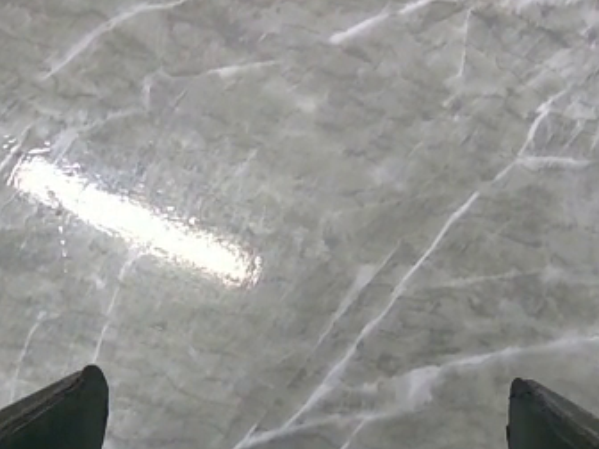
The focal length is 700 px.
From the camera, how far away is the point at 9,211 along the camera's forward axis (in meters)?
0.243

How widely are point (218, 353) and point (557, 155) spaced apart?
0.149m

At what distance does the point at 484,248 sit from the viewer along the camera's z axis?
0.851ft

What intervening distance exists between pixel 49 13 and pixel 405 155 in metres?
0.136

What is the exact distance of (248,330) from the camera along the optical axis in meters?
0.244

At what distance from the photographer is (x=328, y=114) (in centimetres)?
26.2

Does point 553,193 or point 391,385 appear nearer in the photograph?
point 391,385

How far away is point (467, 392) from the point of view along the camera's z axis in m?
0.249

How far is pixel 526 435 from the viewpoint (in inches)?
5.08

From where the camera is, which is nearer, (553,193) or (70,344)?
(70,344)

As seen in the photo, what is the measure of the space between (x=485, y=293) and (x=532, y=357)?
0.030 metres

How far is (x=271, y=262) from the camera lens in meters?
0.250

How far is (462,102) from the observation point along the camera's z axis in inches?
10.58

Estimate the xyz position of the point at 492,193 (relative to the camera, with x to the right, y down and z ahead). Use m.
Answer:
(0.073, -0.012, 0.264)

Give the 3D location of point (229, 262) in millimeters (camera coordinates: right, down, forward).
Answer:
(-25, 14, 248)

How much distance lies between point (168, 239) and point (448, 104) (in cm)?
11.6

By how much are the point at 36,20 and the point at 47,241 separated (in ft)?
0.255

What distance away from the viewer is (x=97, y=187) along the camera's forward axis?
0.812 ft

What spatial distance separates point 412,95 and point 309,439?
0.132 metres

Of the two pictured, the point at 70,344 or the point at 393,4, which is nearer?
the point at 70,344

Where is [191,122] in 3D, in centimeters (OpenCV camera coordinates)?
(-3.8, -3.6, 25.6)
